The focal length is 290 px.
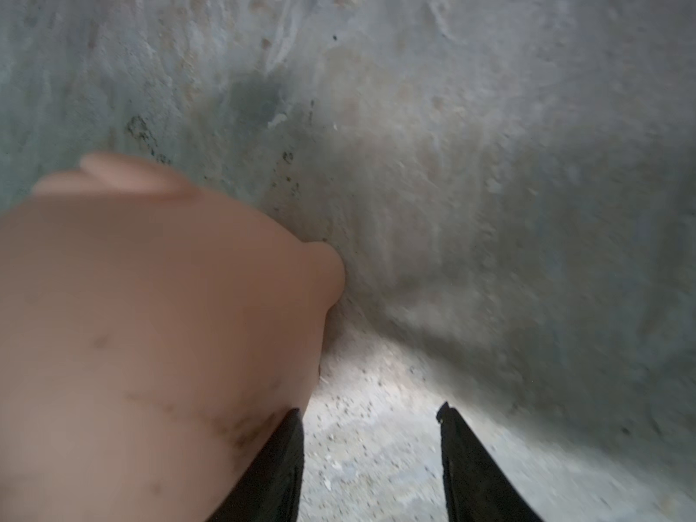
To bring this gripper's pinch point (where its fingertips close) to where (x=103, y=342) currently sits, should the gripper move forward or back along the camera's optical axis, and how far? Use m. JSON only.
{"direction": "back", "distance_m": 0.021}

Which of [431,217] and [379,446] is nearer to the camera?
[431,217]

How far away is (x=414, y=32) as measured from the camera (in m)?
0.11

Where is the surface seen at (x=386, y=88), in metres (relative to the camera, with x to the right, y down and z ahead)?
(0.016, -0.066, 0.118)

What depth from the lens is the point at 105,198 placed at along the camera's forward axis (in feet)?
0.29

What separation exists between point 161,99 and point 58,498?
0.18 metres

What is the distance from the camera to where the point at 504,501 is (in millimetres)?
59

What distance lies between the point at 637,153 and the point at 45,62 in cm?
35.1

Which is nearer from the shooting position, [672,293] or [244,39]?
[672,293]

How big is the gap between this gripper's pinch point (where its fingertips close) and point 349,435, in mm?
55

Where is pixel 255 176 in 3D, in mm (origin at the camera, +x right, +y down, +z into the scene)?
(-46, -40, 151)

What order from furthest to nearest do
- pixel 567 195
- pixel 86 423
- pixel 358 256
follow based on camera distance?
pixel 358 256 > pixel 567 195 > pixel 86 423

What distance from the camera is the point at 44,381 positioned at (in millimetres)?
72

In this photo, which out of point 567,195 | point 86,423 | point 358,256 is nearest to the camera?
point 86,423

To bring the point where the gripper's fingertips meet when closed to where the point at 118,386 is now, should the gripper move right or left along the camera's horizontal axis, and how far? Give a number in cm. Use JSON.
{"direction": "left", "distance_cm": 6.2}

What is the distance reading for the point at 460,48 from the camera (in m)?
0.10

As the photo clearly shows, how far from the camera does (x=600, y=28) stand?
0.286ft

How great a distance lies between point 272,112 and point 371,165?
5.8cm

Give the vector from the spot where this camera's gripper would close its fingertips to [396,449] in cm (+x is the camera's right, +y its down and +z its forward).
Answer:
(1.6, 2.9, 3.6)

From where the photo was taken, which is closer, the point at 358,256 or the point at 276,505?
the point at 276,505

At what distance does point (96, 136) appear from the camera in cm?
20.5

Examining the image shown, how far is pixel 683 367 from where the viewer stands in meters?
0.09

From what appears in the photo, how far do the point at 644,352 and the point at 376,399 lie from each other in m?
0.10

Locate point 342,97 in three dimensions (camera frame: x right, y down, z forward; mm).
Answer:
(-2, -66, 127)

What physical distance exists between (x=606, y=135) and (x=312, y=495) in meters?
0.20

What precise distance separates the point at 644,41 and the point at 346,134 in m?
0.10

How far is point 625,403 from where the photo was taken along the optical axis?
0.09 metres
